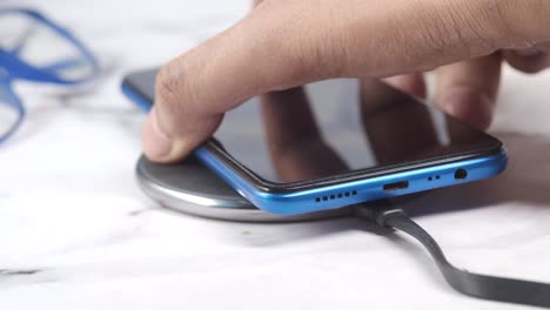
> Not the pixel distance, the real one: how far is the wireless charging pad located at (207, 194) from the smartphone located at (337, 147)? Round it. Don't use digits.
five centimetres
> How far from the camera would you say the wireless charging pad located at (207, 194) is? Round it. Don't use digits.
forty-six centimetres
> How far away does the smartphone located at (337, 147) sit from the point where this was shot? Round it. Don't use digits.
forty-eight centimetres
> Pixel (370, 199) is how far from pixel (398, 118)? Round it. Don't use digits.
six centimetres
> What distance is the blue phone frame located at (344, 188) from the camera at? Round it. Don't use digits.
forty-four centimetres
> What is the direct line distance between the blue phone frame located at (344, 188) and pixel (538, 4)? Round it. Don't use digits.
eight centimetres
